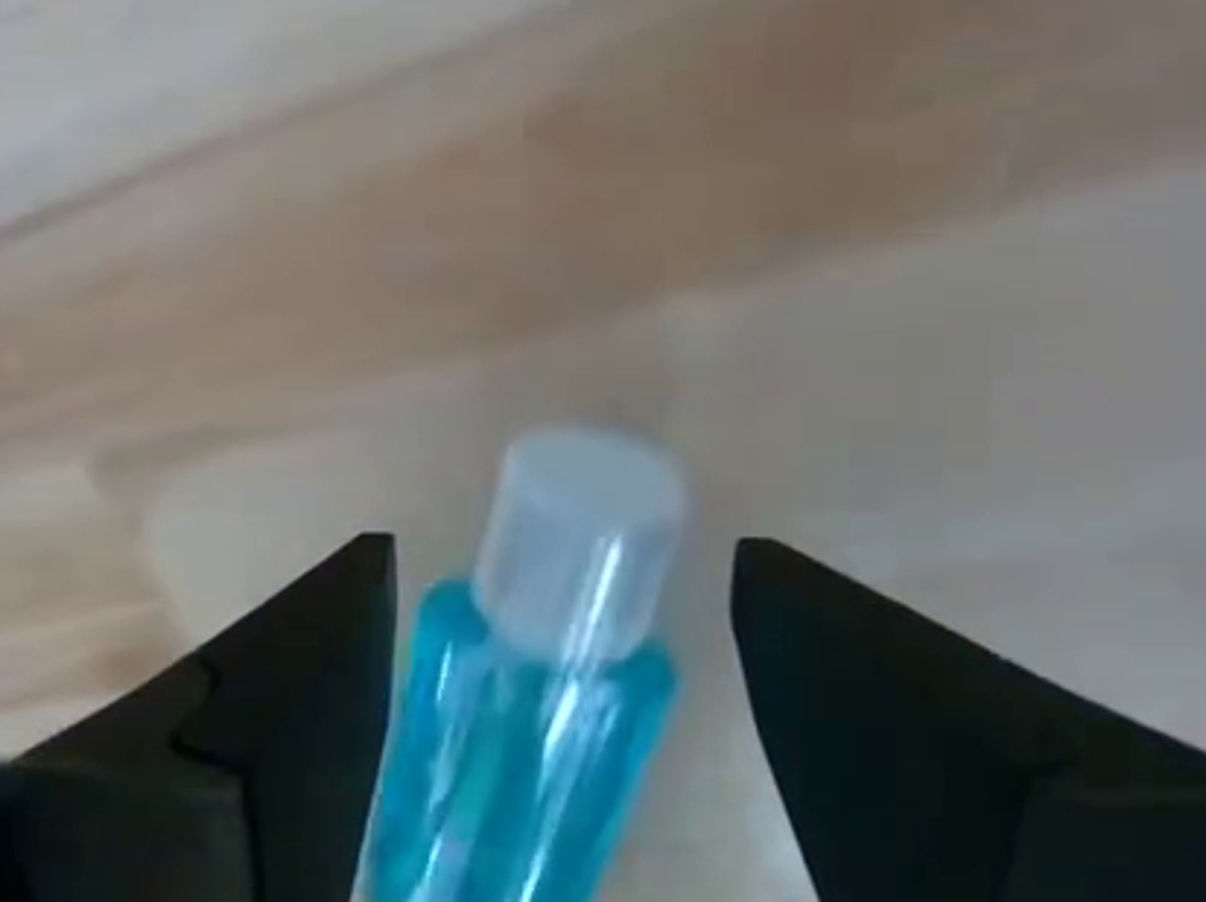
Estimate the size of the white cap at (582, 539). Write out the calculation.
Real size ≈ 3.0 cm
Endpoints: (552, 655), (611, 432)
Apparent size = √((611 − 552)² + (655 − 432)²) = 231 px
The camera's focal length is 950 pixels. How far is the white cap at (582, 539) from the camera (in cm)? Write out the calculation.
Depth = focal length × real size ÷ apparent size = 950 × 3.0 ÷ 231 = 12.3 cm
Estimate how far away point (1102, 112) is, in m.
0.09
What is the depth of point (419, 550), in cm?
13.4
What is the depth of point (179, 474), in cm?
13.8
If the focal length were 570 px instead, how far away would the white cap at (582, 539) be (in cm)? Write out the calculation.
Depth = focal length × real size ÷ apparent size = 570 × 3.0 ÷ 231 = 7.4 cm
